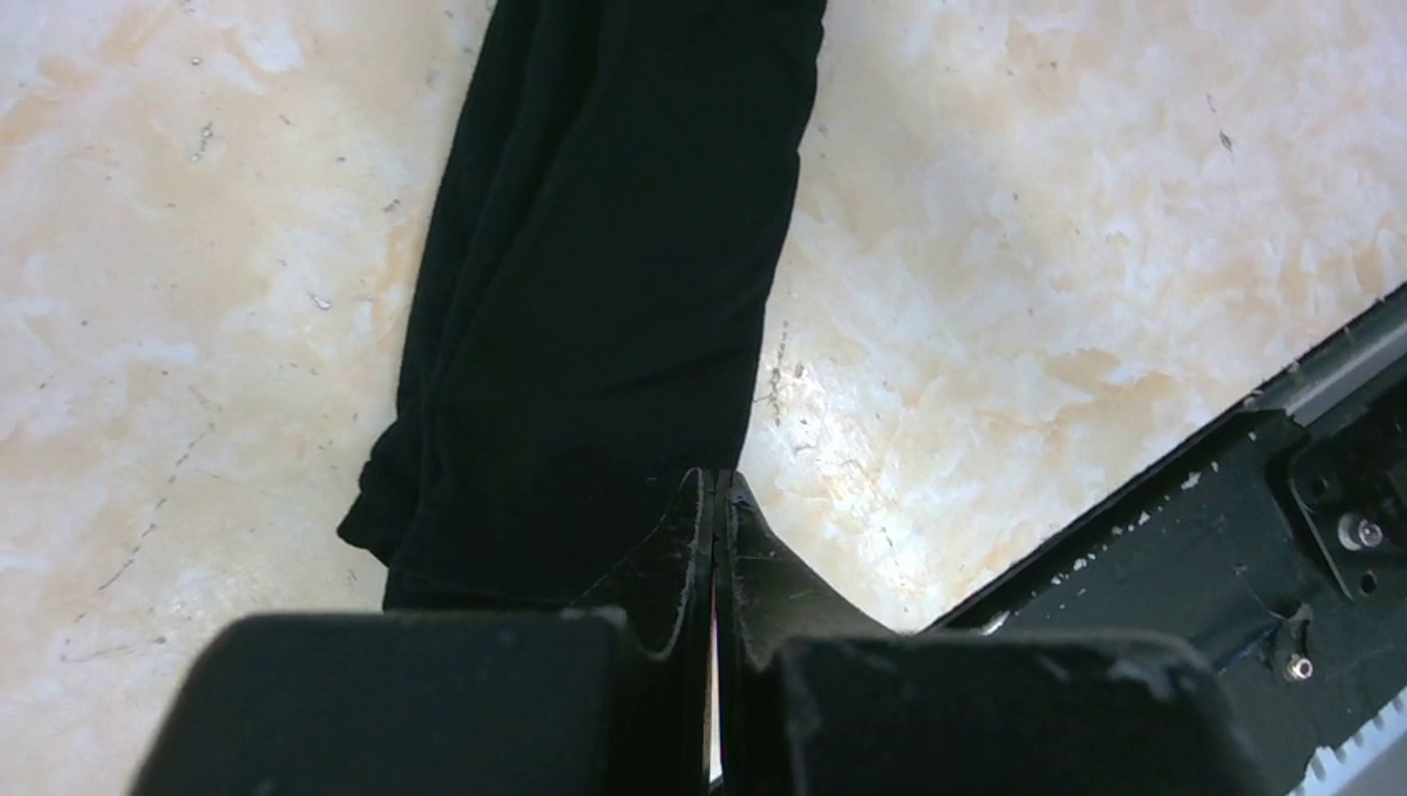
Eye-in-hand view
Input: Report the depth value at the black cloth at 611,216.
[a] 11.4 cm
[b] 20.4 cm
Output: [b] 20.4 cm
